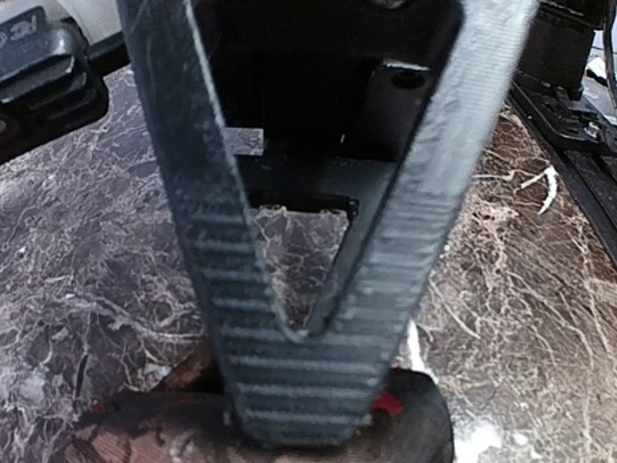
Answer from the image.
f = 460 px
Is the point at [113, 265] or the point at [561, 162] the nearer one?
the point at [113, 265]
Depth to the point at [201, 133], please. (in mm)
approximately 55 millimetres
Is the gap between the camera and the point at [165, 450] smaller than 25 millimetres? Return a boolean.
false
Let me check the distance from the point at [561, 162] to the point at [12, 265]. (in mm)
approximately 311 millimetres
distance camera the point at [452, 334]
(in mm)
approximately 159 millimetres
